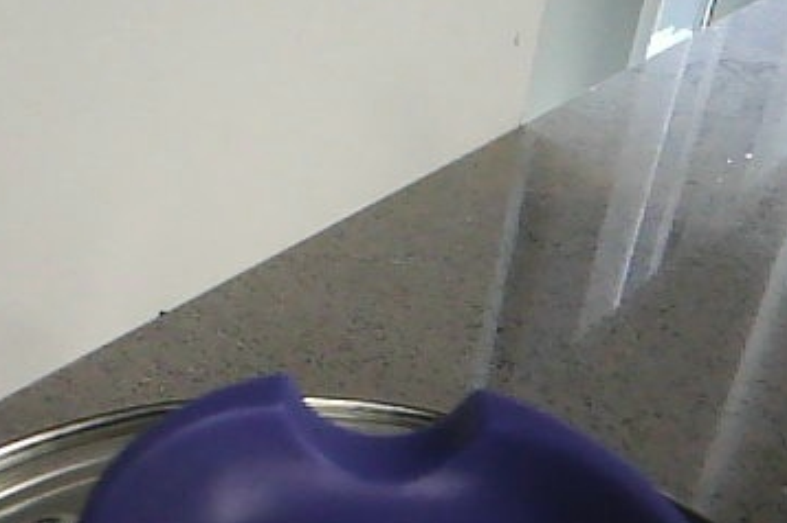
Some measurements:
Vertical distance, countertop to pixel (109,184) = 7.4cm
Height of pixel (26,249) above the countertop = 6.0cm
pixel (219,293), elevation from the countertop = 0.0cm
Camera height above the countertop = 27.0cm
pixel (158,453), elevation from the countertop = 20.3cm
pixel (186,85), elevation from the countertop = 10.5cm
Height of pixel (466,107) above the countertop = 3.0cm
